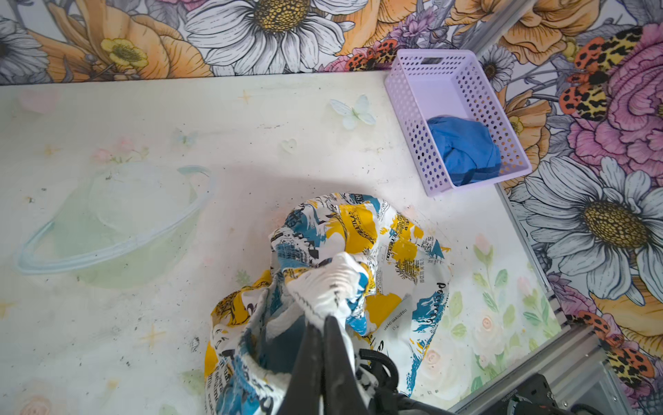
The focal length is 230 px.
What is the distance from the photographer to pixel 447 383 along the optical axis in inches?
17.00

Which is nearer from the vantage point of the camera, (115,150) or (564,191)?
(115,150)

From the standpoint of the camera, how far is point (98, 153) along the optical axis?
39.2 cm

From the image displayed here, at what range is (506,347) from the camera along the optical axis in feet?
1.595

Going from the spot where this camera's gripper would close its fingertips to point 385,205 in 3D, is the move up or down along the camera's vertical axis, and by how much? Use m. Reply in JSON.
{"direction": "up", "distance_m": 0.040}

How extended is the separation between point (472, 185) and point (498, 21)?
0.446 meters

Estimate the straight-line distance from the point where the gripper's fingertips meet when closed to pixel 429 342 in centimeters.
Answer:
44.0

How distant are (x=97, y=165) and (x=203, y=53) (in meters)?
0.267

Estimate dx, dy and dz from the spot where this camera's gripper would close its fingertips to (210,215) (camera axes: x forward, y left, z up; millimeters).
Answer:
(316, 198, 26)

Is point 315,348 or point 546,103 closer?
point 315,348

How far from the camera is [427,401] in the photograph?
1.357 feet

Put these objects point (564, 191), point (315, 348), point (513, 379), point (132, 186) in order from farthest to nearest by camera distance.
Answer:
1. point (564, 191)
2. point (513, 379)
3. point (132, 186)
4. point (315, 348)

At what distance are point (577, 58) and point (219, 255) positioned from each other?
0.824m

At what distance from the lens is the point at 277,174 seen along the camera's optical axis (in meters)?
0.465

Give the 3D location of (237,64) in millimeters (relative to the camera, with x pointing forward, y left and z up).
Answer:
(503, 185, 273)

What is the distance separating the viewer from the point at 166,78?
0.483m

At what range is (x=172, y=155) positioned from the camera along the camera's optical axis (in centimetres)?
42.4

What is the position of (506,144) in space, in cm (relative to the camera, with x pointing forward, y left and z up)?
(58.2, -46.1, 13.1)

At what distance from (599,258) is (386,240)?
20.32 inches

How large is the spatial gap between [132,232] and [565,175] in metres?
0.908

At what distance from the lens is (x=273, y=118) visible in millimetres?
501

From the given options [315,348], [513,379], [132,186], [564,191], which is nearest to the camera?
[315,348]

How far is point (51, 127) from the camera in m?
0.386

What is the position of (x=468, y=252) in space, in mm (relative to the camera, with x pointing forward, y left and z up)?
(530, -331, -112)

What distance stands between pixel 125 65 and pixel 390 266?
609mm

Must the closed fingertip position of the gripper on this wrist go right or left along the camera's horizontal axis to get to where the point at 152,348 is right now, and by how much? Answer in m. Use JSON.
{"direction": "left", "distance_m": 0.245}
